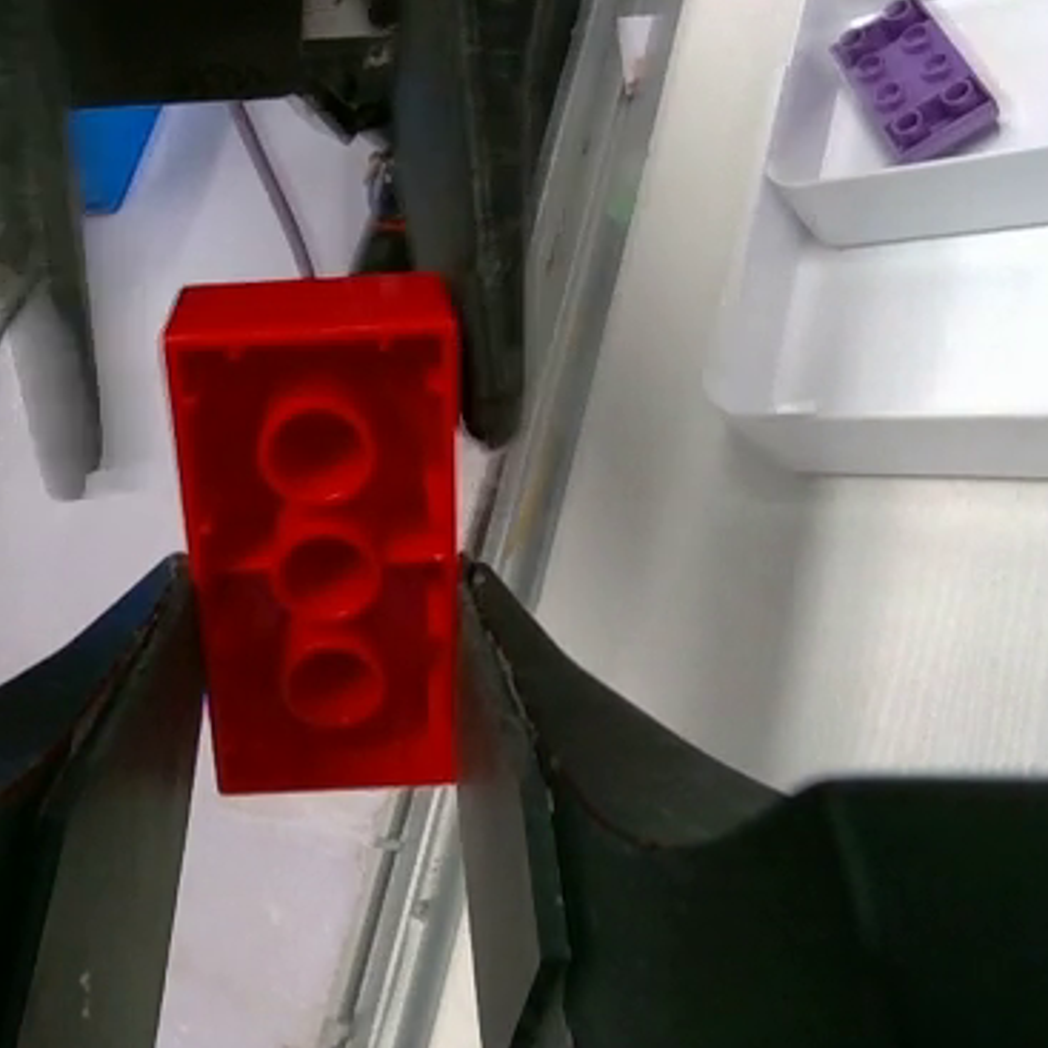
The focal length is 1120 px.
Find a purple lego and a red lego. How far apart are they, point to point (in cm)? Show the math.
Purple lego: pixel (926, 98), depth ~ 36.0 cm
Red lego: pixel (309, 386), depth ~ 12.4 cm
Difference across the image ~ 21.4 cm
Depth difference = 36.0 - 12.4 = 23.6 cm
Total distance = sqrt(difference across the image**2 + depth difference**2) = sqrt(21.4**2 + 23.6**2) = 31.9 cm
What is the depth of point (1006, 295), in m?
0.34
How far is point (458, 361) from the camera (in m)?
0.13
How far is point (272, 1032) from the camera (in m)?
0.40
